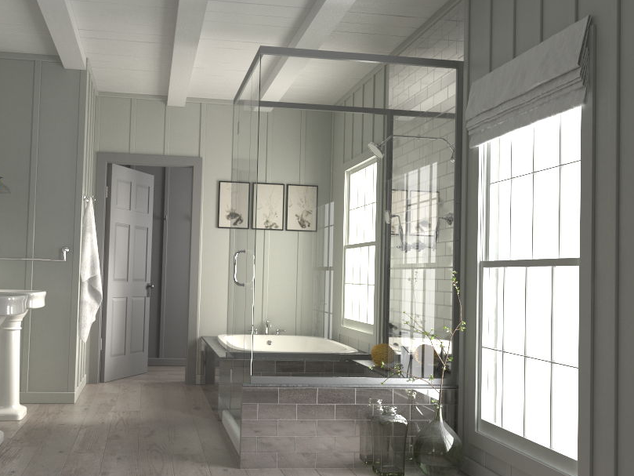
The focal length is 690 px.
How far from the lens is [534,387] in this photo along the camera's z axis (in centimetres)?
335

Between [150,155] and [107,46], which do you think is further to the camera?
[150,155]

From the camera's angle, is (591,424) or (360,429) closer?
(591,424)

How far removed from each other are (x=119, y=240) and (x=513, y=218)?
4194mm

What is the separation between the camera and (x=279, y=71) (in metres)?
3.96

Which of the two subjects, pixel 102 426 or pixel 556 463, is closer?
pixel 556 463

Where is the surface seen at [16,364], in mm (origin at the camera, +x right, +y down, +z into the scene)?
(-2123, 894, 4709)

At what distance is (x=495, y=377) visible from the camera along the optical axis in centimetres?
369

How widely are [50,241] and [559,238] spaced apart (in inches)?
151

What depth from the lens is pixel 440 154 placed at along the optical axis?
416 cm

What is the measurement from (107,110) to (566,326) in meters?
4.84

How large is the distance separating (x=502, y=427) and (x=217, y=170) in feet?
13.1

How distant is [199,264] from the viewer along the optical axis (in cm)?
663

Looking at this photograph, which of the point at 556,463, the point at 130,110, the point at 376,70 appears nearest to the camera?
the point at 556,463

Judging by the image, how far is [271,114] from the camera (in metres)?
3.93

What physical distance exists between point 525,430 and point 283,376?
1271mm

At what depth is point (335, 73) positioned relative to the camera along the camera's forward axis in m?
4.04

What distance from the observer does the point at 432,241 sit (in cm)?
413

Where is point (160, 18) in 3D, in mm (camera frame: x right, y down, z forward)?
(-1059, -1488, 4630)

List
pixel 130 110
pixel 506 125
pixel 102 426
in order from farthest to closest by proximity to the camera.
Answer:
pixel 130 110, pixel 102 426, pixel 506 125

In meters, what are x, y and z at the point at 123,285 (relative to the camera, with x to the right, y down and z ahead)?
(-1.92, 0.47, 6.72)

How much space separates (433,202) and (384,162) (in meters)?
0.37

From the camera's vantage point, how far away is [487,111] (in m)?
3.75
